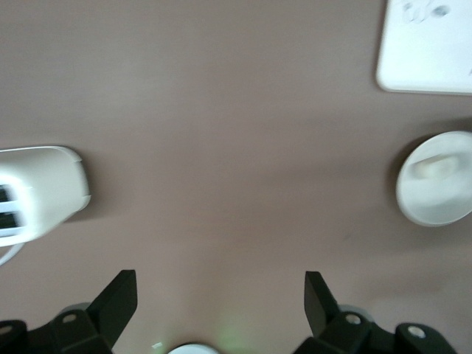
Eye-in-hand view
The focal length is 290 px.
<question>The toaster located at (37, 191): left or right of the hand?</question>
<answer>Left.</answer>
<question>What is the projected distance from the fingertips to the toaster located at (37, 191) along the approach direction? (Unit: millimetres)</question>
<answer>Approx. 261 millimetres.</answer>
